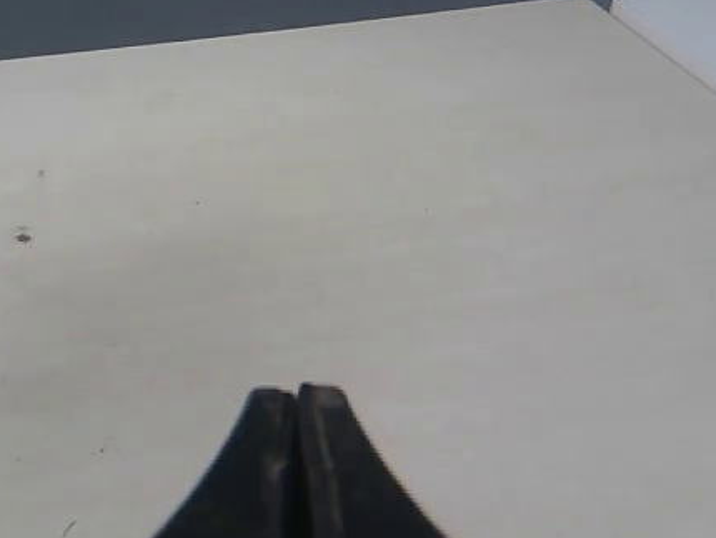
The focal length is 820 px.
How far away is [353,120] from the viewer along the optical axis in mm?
520

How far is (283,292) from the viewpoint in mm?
396

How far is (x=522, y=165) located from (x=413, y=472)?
0.221 metres

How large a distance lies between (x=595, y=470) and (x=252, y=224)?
0.695ft

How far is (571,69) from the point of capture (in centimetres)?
56.6

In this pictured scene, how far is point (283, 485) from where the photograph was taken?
8.9 cm

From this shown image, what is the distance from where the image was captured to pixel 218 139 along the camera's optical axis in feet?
1.661

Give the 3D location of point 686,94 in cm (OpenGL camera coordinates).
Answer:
(20.7, 11.1, -53.3)

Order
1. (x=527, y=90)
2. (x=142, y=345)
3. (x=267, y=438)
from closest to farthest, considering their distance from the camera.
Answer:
(x=267, y=438)
(x=142, y=345)
(x=527, y=90)

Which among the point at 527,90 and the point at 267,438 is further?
the point at 527,90

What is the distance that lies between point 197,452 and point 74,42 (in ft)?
2.201

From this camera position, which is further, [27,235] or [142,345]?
[27,235]

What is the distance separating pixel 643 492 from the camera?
0.312 metres

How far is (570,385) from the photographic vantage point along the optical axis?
351 mm

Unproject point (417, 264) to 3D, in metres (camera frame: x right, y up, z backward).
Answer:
(0.029, 0.003, -0.411)

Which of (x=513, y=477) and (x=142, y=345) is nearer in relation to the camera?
(x=513, y=477)

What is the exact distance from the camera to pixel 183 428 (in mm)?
334

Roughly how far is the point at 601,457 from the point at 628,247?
0.436 feet

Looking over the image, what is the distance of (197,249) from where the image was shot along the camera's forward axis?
42.3 cm

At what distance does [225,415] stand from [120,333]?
0.073 metres

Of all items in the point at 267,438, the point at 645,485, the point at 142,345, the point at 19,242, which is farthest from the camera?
the point at 19,242

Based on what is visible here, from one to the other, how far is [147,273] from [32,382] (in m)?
0.080

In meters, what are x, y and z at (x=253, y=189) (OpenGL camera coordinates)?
(-0.059, 0.046, -0.464)
